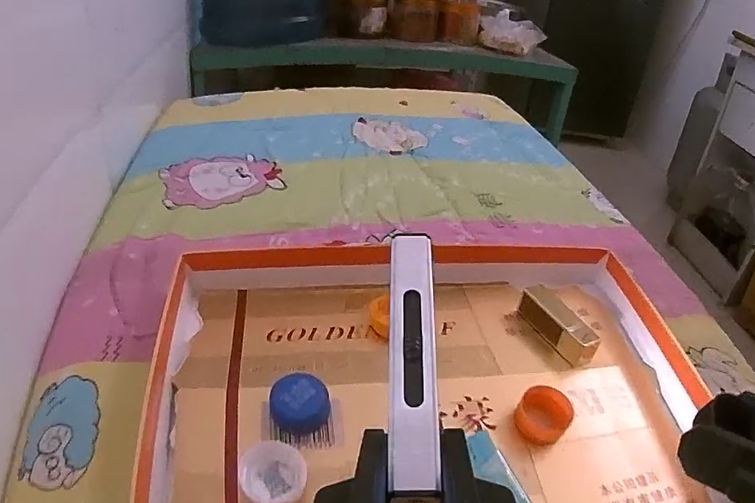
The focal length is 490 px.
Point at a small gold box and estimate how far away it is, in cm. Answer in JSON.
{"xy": [574, 340], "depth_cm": 28.5}
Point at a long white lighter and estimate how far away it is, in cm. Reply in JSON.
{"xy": [415, 402], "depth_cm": 11.3}
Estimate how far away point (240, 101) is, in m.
0.58
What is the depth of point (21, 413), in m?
0.21
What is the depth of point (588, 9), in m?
1.64
